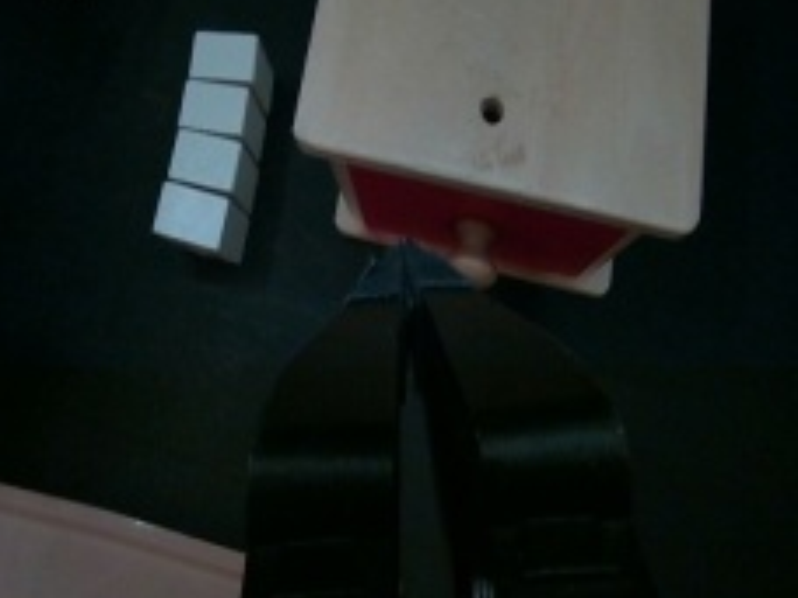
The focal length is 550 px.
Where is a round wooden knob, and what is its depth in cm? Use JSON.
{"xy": [474, 257], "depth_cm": 24.2}
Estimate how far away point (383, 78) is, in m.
0.213
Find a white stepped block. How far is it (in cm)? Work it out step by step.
Position in the image: (197, 159)
Edge pixels: (171, 158), (253, 179)
Span in the image = sqrt((253 - 171)^2 + (179 - 158)^2) = 85 px
Real span: about 4.4 cm
Distance from the camera = focal length * real span / span in the image = 550 * 4.4 / 85 = 28.5 cm
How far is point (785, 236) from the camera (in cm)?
29.4
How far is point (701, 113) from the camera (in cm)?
20.0
